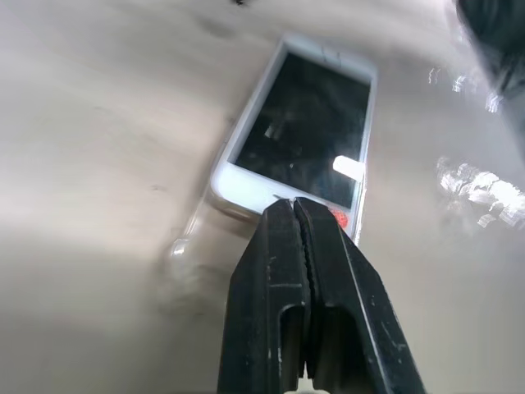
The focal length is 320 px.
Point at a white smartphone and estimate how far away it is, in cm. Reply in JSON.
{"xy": [298, 143], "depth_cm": 13.8}
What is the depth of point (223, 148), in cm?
13.7
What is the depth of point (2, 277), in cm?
8.9
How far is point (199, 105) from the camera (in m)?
0.150
